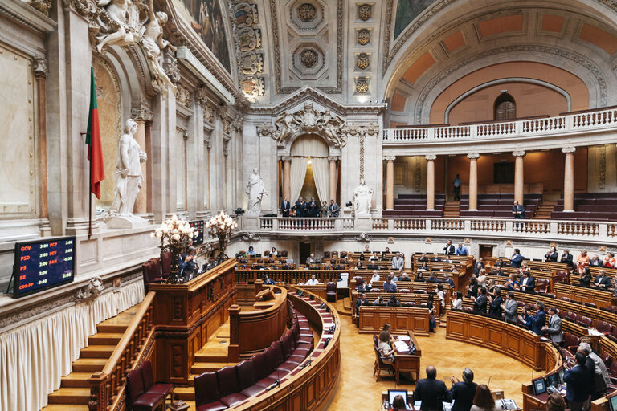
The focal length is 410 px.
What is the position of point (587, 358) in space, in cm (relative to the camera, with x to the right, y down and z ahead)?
(379, 208, 554)

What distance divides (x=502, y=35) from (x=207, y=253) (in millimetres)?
20572

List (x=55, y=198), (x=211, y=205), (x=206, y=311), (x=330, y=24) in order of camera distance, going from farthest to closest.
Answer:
(x=330, y=24)
(x=211, y=205)
(x=206, y=311)
(x=55, y=198)

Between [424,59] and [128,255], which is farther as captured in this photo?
[424,59]

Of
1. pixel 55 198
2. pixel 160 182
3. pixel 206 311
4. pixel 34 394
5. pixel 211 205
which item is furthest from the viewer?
pixel 211 205

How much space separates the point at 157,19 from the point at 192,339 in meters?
8.69

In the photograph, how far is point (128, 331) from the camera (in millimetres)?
6746

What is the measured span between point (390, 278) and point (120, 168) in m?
8.24

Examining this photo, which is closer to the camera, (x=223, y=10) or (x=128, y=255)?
(x=128, y=255)

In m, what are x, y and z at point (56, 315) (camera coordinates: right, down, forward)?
(-4.11, 1.80, 6.67)

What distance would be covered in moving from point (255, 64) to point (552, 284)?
58.6 ft

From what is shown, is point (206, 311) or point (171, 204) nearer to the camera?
point (206, 311)

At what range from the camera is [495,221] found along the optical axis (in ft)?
63.5

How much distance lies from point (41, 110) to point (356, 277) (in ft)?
35.0

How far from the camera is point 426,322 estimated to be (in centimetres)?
1098

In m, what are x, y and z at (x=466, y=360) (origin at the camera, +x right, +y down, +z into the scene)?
(3.54, 3.48, 9.15)

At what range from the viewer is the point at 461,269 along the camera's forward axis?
15188 millimetres

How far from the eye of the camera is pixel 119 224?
9.75 meters

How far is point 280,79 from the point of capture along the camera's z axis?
23375 mm

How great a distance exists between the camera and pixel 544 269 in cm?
1459

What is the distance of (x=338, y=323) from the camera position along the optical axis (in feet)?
29.1

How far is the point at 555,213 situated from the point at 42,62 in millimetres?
20374

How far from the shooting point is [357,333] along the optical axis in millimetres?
11227
